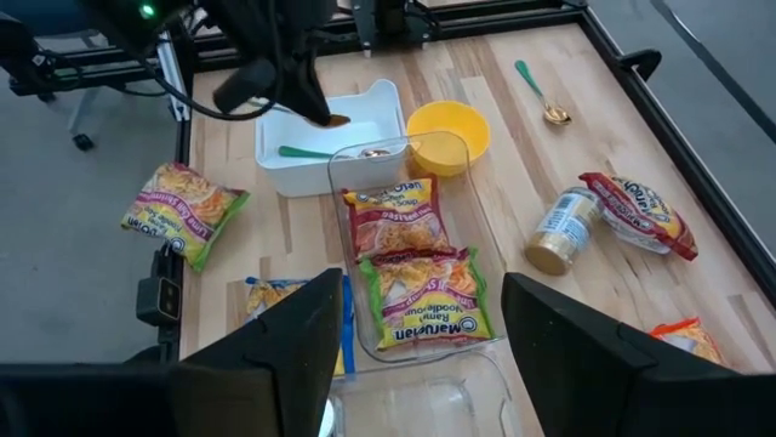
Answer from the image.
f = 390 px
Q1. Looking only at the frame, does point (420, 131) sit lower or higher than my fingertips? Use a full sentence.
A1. In the frame, point (420, 131) appears higher than the fingertips.

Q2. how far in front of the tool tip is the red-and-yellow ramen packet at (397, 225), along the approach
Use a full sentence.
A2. Projected onto the approach axis, the distance from the fingertips to the red-and-yellow ramen packet at (397, 225) comes to 13.6 in.

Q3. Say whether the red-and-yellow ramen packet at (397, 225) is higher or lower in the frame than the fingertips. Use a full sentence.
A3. The red-and-yellow ramen packet at (397, 225) is higher in the frame.

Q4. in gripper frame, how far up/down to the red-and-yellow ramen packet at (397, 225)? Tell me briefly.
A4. Move the gripper 4.6 in down.

